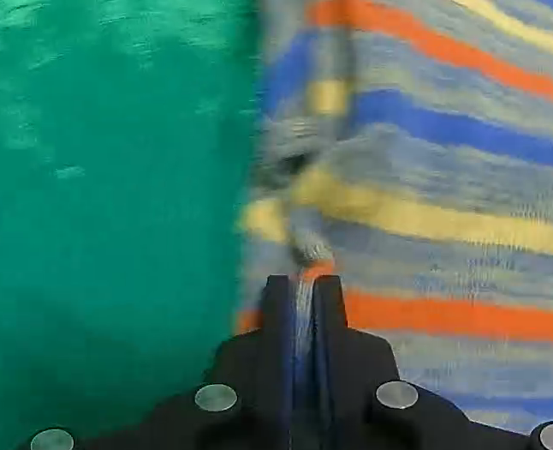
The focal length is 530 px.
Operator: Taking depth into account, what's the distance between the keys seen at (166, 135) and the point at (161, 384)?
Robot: keys not visible
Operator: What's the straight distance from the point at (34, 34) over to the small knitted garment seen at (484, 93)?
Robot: roughly 12.3 centimeters
